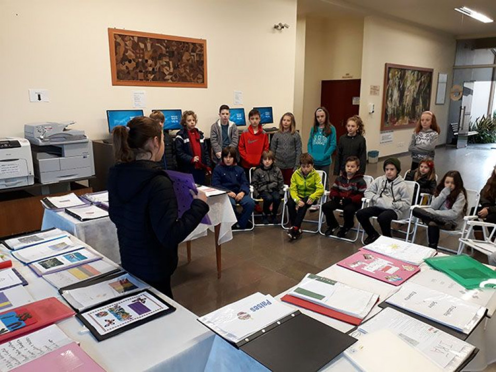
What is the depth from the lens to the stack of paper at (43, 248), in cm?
199.5
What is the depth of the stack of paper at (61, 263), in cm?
185.9
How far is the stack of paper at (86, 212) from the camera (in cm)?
261.3
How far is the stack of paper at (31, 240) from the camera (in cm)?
214.5
